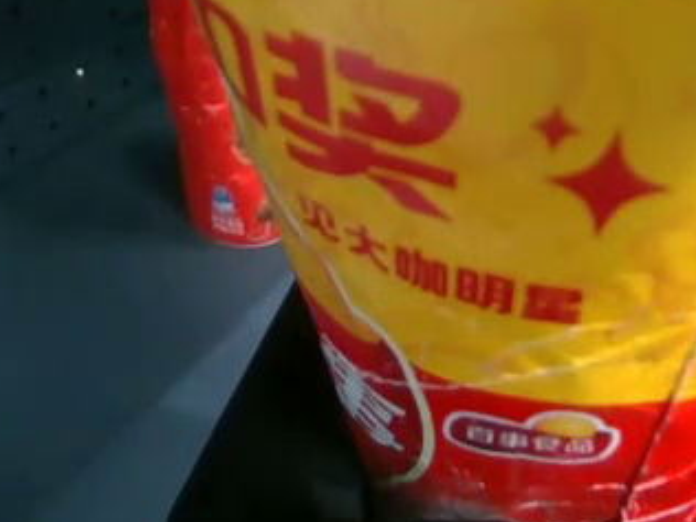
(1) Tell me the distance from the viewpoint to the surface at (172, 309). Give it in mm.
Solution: Around 371 mm.
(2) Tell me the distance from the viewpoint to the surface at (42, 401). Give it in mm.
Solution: Around 337 mm.
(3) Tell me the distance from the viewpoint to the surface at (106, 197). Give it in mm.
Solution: Around 409 mm.
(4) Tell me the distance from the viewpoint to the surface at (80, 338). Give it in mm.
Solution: Around 357 mm.
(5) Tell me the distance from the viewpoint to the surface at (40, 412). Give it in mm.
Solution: Around 334 mm.
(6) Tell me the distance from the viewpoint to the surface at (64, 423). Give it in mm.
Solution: Around 332 mm.
